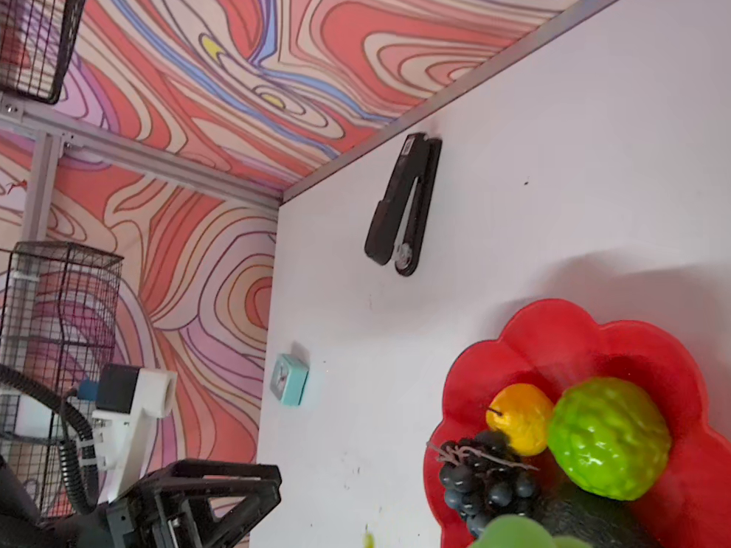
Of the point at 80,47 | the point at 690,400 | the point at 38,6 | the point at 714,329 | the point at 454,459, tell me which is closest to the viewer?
the point at 690,400

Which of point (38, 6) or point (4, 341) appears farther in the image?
point (4, 341)

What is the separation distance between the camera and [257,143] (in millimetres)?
822

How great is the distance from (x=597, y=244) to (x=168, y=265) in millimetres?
706

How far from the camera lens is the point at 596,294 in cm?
39.9

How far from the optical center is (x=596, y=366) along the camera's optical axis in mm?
371

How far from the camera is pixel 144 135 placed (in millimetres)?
839

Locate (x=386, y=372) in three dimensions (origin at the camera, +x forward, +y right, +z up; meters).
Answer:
(0.596, 0.024, -0.115)

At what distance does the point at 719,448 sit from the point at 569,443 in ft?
0.264

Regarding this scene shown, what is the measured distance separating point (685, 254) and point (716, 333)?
0.057 meters

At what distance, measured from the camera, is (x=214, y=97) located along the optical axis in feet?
2.374

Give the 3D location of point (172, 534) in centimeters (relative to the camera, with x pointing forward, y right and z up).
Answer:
(29.9, -12.1, -15.4)

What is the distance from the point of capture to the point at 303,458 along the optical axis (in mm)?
712

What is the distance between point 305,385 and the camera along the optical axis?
0.746m

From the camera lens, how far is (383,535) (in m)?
0.544

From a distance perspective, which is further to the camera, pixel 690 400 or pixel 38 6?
pixel 38 6

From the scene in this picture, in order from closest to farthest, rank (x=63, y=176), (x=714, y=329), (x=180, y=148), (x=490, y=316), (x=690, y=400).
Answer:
1. (x=690, y=400)
2. (x=714, y=329)
3. (x=490, y=316)
4. (x=63, y=176)
5. (x=180, y=148)

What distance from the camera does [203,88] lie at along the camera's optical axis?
70.8 cm

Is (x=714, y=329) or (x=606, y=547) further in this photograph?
(x=714, y=329)

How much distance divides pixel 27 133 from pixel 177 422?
1.572 ft

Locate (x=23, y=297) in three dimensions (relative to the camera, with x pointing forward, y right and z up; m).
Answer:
(0.711, -0.488, -0.034)

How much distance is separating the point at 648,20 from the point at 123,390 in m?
0.481

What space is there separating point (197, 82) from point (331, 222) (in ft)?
0.831
